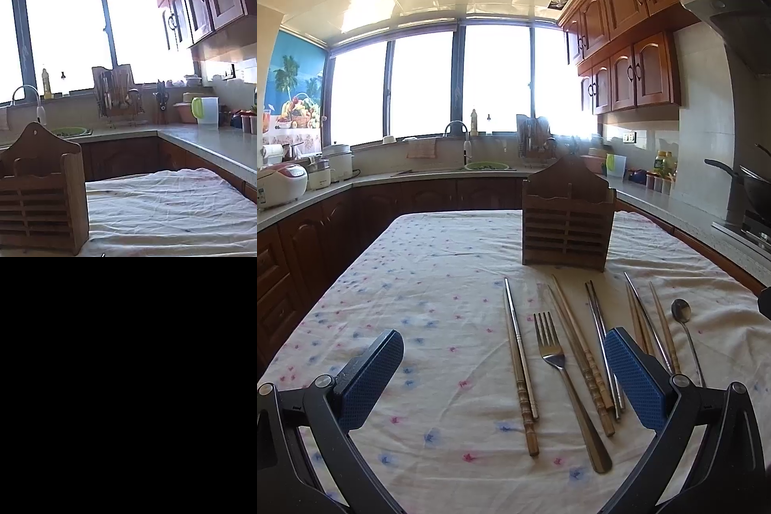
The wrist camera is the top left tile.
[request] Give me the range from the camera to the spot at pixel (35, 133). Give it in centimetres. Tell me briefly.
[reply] Estimated at 43.0 cm.
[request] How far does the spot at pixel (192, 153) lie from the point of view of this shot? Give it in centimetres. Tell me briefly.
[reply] Approximately 98.0 cm.
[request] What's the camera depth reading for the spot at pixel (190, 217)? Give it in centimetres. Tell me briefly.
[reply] About 46.4 cm.
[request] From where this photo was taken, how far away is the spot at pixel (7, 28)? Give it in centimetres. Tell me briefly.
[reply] It's 213.7 cm away.
